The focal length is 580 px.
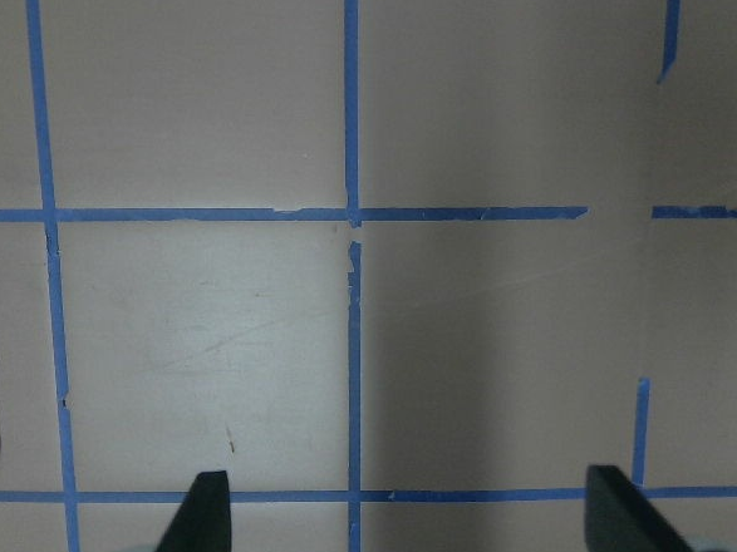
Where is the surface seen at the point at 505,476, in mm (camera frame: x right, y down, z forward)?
(116, 170, 498)

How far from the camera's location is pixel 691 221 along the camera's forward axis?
0.47 m

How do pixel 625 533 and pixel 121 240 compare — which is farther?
pixel 121 240

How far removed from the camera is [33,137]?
448 millimetres

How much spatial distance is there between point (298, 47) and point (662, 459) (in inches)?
17.81

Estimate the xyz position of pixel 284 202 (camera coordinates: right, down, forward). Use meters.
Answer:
(-0.067, -0.058, 0.460)

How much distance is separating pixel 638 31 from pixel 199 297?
40.0 centimetres

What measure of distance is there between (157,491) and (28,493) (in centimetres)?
11.1

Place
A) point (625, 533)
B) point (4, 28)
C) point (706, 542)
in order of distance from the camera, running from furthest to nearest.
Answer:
point (706, 542) > point (4, 28) > point (625, 533)

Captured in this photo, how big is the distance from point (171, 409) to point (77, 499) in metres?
0.12

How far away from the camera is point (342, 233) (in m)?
0.46

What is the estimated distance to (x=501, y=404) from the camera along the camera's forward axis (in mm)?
489

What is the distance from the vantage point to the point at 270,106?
44.8 centimetres

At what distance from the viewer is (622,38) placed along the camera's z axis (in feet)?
1.46

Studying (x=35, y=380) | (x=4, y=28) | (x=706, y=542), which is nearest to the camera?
(x=4, y=28)

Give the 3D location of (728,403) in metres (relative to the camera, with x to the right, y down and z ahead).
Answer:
(0.302, 0.107, 0.492)

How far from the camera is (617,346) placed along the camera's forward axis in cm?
48.3

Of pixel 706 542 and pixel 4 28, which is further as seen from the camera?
pixel 706 542

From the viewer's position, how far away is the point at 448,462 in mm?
495

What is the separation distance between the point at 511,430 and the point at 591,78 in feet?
0.95

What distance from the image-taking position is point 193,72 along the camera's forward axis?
44.3 cm

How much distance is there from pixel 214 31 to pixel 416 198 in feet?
0.66

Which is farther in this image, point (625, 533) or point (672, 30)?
point (672, 30)
